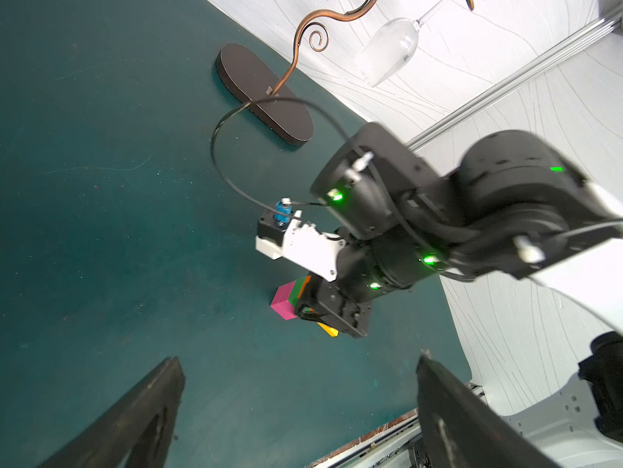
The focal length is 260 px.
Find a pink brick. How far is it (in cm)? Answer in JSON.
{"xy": [281, 306], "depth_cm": 33.8}
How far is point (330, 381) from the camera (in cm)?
37.0
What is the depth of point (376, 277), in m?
0.218
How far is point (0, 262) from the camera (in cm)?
20.4
